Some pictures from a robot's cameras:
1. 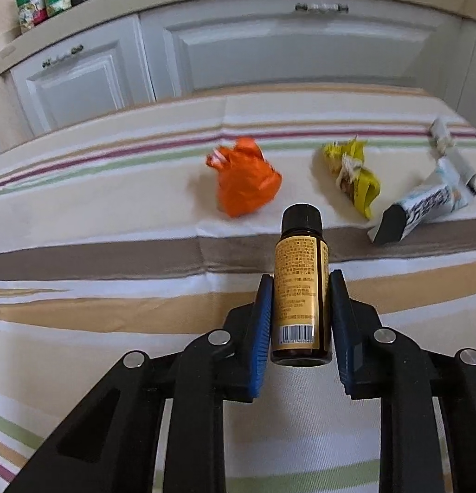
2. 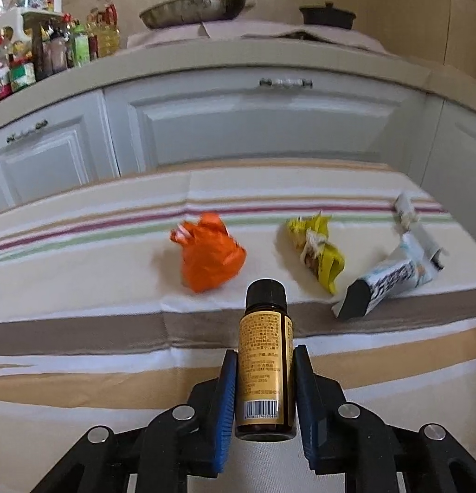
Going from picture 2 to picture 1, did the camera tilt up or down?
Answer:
Down.
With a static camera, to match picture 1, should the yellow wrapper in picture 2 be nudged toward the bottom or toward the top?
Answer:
Toward the top.
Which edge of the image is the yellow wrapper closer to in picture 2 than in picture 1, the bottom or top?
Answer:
Bottom.
